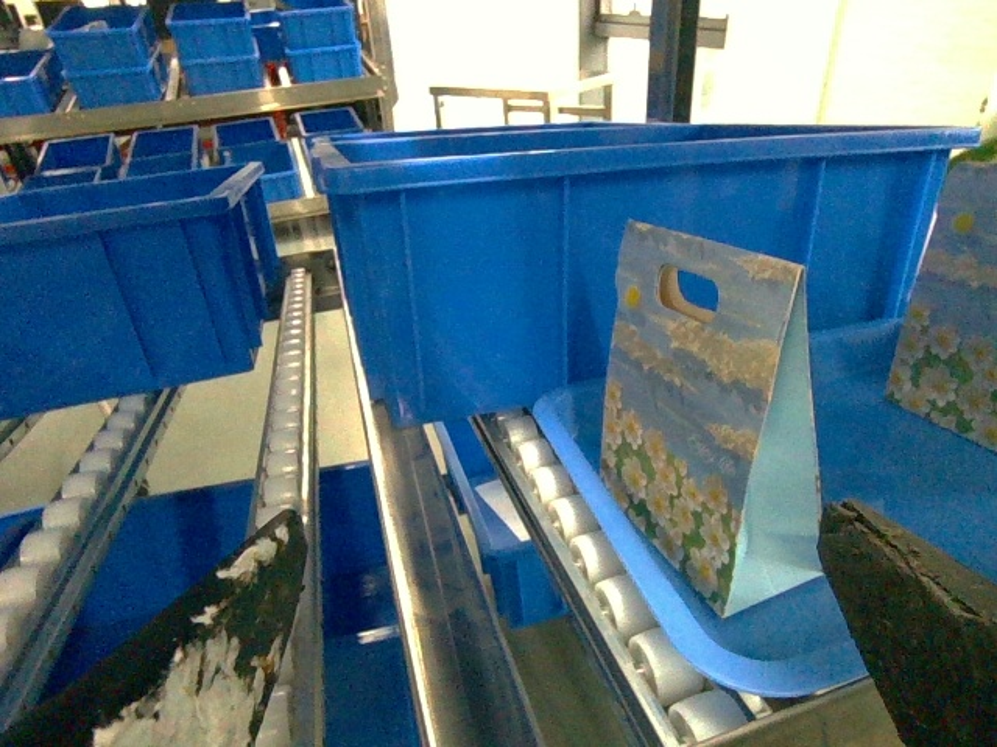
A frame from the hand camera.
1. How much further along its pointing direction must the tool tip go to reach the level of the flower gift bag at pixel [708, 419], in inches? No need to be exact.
about 6in
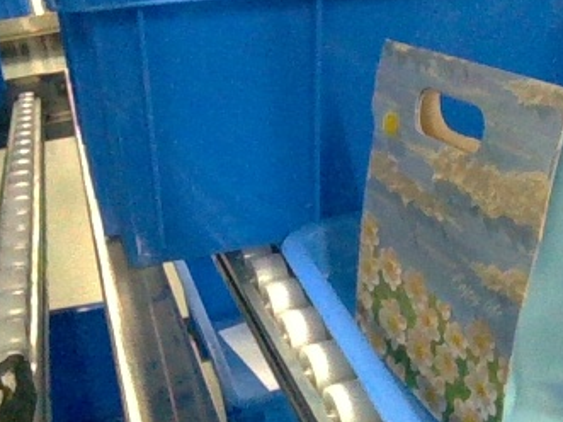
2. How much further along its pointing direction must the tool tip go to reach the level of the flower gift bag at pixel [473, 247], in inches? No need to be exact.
about 6in
